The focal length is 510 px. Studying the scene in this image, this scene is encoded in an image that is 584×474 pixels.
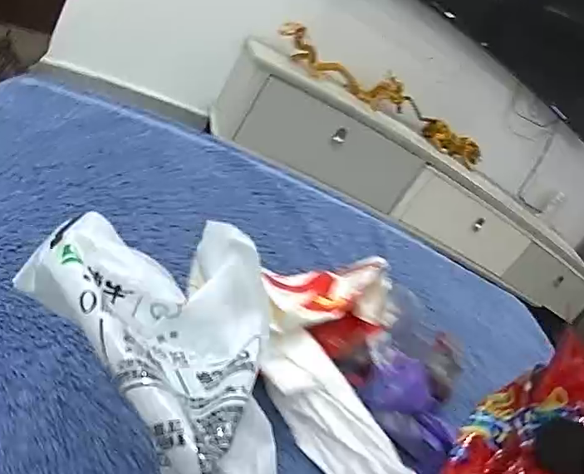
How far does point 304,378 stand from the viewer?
0.205m

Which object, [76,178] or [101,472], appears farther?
[76,178]

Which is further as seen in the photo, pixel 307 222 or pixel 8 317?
pixel 307 222

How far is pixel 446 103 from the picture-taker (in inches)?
72.40

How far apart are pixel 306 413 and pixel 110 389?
0.264 ft

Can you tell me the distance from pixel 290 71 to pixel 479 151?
80.6 cm

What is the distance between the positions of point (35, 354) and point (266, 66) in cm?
132.8

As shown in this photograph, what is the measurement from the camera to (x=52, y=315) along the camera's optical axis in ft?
0.618

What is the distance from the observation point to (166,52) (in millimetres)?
1617

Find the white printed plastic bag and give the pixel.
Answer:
(208,415)

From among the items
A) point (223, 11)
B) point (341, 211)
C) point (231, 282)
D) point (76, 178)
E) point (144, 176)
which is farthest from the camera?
point (223, 11)

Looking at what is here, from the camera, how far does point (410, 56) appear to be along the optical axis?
1.727 metres

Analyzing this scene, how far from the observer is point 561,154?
2023mm

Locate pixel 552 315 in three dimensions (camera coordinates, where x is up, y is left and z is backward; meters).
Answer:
(-0.316, -1.286, -2.260)

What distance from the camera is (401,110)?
174.6 centimetres

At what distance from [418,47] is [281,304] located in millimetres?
1712

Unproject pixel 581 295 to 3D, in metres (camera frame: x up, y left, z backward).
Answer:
(-0.193, -1.343, -2.086)

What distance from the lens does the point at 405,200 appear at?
1.709 metres
